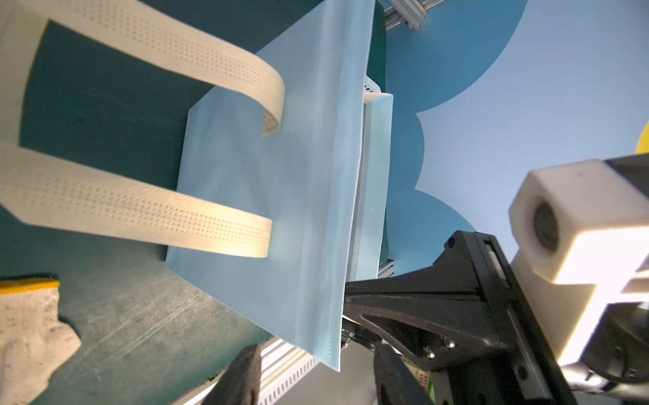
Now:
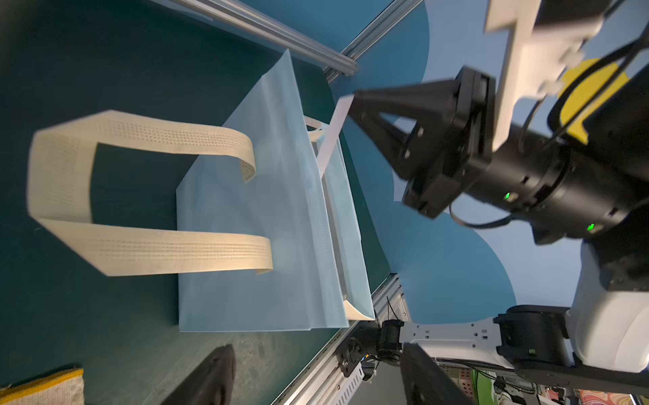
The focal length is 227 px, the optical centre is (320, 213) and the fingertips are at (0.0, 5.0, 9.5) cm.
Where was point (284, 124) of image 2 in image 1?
[335, 77]
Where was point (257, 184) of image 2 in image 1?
[277, 143]
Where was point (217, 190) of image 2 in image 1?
[228, 131]
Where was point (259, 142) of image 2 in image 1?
[294, 90]
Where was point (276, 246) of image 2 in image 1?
[278, 230]
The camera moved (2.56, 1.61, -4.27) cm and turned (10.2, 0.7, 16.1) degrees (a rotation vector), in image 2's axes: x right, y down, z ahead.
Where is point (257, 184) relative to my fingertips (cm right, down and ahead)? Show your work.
Match in image 1: (277, 143)
Lens distortion: small
Without the rotation = (277, 143) rotated by (-10.2, -0.7, -16.1) degrees = (264, 199)
Shift in y = 199 - 184 = 15 px
Pixels from centre = 199 - 213 = -14 px
Depth = (focal length × move down - pixels from centre × move ahead) / shift = (227 × 1.61 - (-14) × (-4.27)) / 15 = (365.47 - 59.78) / 15 = 305.69 / 15 = 20.4 cm
Right of the camera ≈ -5.7 cm
Down from the camera ≈ -2.4 cm
Offset = (right, down, depth) - fingertips = (-5.7, -2.4, 20.4) - (0.0, 5.0, 9.5) = (-5.7, -7.4, 10.9) cm
Would the fingertips close on that exact spot? no
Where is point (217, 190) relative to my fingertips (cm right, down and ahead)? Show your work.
Match in image 1: (228, 131)
Lens distortion: small, but non-square pixels can throw off triangulation
Depth by eye ≈ 25.7 cm
Right of the camera ≈ -11.7 cm
Down from the camera ≈ -2.4 cm
Offset = (right, down, depth) - fingertips = (-11.7, -2.4, 25.7) - (0.0, 5.0, 9.5) = (-11.7, -7.4, 16.2) cm
Would the fingertips close on that exact spot? no
